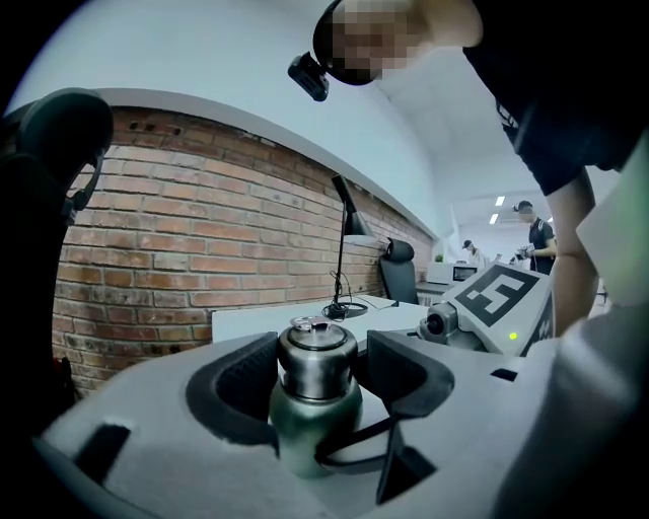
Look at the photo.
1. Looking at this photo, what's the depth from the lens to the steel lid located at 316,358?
It's roughly 7.5 cm from the lens.
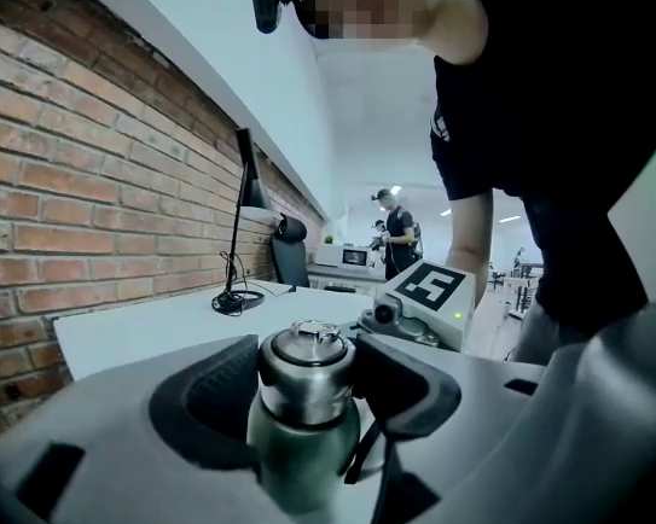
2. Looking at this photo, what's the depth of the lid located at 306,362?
It's roughly 9.3 cm from the lens.
